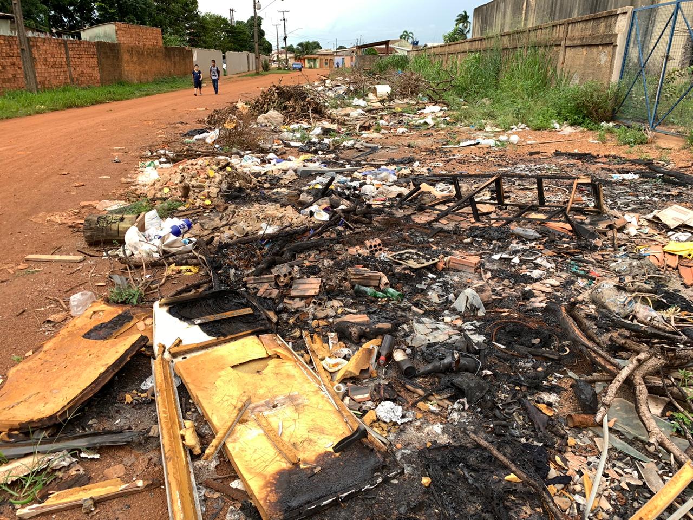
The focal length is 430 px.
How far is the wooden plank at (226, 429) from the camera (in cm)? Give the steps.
Edges: (249, 397), (204, 461)
Actual span ≈ 41.4 cm
Span in pixels = √((249 − 204)² + (461 − 397)²) = 78 px
Distance from the camera = focal length × actual span ÷ span in pixels = 430 × 41.4 ÷ 78 = 228.2 cm
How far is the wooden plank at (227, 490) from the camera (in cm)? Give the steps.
Edges: (204, 481), (248, 499)
Actual span ≈ 24.3 cm
Span in pixels = √((248 − 204)² + (499 − 481)²) = 48 px
Distance from the camera = focal length × actual span ÷ span in pixels = 430 × 24.3 ÷ 48 = 217.7 cm
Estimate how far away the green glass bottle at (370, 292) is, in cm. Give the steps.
Edges: (353, 288), (387, 296)
Actual span ≈ 32.5 cm
Span in pixels = √((387 − 353)² + (296 − 288)²) = 35 px
Distance from the camera = focal length × actual span ÷ span in pixels = 430 × 32.5 ÷ 35 = 399.3 cm
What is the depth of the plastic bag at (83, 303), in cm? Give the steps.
Edges: (93, 292), (70, 314)
Actual span ≈ 28.4 cm
Span in pixels = √((93 − 70)² + (314 − 292)²) = 32 px
Distance from the camera = focal length × actual span ÷ span in pixels = 430 × 28.4 ÷ 32 = 381.6 cm
